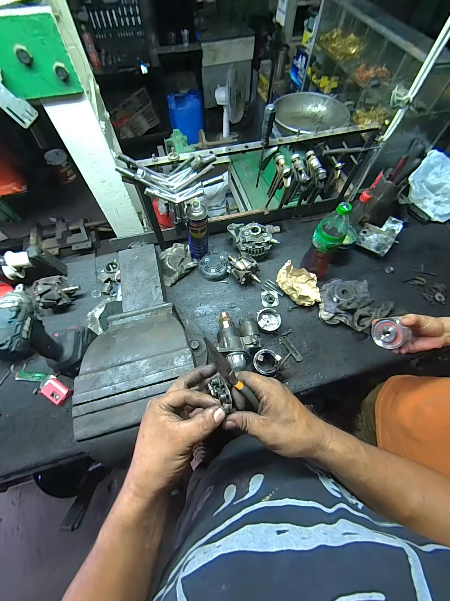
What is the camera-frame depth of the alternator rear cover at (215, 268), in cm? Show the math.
Opposite edges: (198, 266), (229, 266)
True span parallel to the image plane: about 10.6 cm
Span in the image = 229 - 198 = 31 px
Focal length: about 240 px
Distance from the camera = focal length * true span / span in the image = 240 * 10.6 / 31 = 82.1 cm
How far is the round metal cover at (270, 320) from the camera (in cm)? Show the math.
Opposite edges: (268, 308), (268, 333)
True span parallel to the image plane: about 7.7 cm
Span in the image = 333 - 308 = 25 px
Distance from the camera = focal length * true span / span in the image = 240 * 7.7 / 25 = 73.9 cm
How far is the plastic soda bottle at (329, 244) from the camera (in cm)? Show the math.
Opposite edges: (347, 202), (308, 271)
True span parallel to the image plane: about 22.7 cm
Span in the image = sqrt((347 - 308)^2 + (271 - 202)^2) = 79 px
Distance from the camera = focal length * true span / span in the image = 240 * 22.7 / 79 = 69.0 cm
